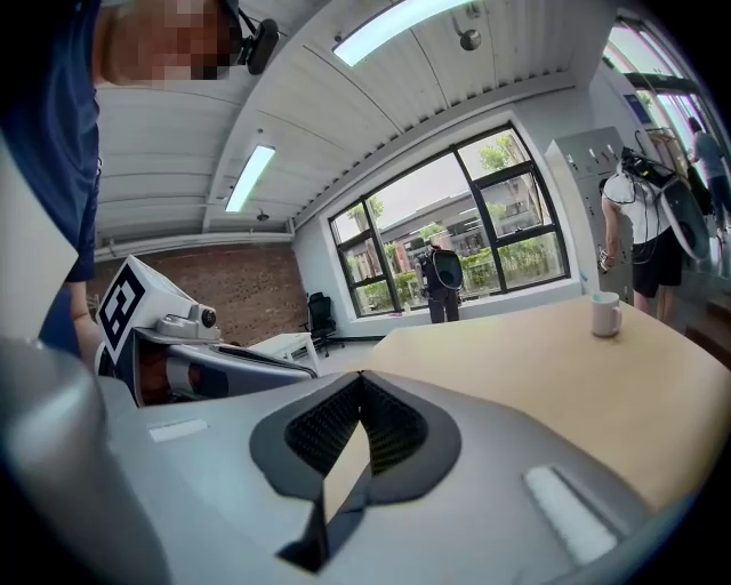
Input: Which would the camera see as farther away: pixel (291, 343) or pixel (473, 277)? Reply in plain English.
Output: Pixel (473, 277) is more distant.
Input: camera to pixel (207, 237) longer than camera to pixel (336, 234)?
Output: no
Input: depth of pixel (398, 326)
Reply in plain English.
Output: Estimated at 2.61 metres.
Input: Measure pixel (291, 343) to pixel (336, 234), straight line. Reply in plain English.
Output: Around 2.45 metres.
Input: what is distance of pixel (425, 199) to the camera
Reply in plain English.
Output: Approximately 2.27 metres.
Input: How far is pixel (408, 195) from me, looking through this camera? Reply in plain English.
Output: Roughly 2.39 metres from the viewpoint.
